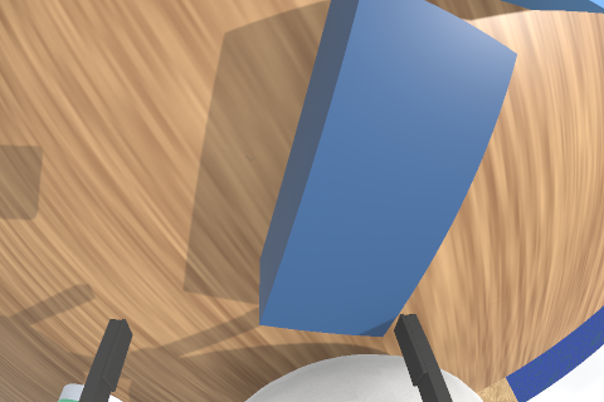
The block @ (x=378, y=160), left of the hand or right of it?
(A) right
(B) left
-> A
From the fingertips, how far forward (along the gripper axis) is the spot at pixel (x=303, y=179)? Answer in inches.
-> 0.2 in
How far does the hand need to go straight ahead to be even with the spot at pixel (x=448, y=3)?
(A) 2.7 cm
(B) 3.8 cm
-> B
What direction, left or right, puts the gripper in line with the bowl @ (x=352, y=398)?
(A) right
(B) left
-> A
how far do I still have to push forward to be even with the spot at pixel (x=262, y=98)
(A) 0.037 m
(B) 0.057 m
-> A
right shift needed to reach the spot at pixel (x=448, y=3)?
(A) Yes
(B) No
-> A
